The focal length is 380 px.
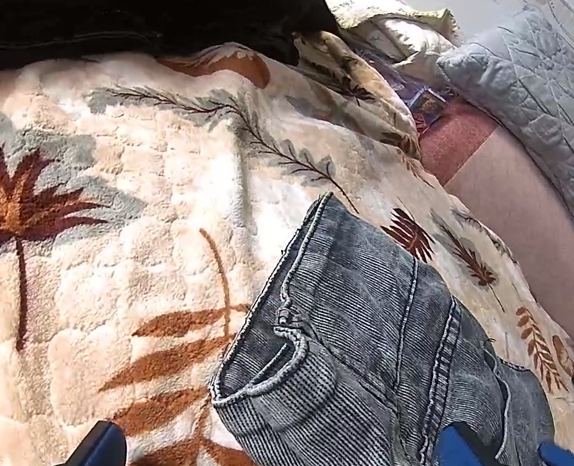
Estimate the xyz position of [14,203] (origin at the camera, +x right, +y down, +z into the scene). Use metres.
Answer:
(-0.117, -0.020, 0.135)

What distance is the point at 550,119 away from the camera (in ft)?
1.885

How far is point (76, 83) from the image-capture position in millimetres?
220

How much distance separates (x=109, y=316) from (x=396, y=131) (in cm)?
53.5

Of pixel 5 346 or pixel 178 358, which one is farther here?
pixel 178 358

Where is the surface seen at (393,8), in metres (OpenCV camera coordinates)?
(0.205, -0.456, 0.636)

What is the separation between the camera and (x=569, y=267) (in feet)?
2.054

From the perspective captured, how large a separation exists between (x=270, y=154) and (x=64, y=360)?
0.225m

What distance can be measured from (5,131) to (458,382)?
27.6 cm

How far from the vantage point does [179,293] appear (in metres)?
0.157

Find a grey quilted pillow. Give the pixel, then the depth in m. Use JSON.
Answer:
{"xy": [547, 97], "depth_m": 0.573}

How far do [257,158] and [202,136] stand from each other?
4.5 cm

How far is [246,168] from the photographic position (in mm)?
259

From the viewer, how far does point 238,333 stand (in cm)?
15.7

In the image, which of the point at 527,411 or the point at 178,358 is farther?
the point at 527,411

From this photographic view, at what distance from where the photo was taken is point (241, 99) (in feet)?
1.000

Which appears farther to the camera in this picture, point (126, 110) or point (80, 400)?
point (126, 110)

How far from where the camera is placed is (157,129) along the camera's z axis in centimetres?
23.2
